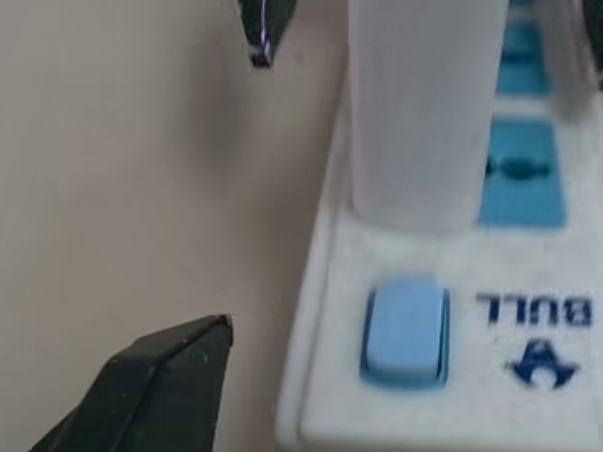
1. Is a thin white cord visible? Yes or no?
no
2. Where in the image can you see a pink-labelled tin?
not found
3. i need the depth for the pale blue switch located at [403, 333]
[cm] Number only.
9.3
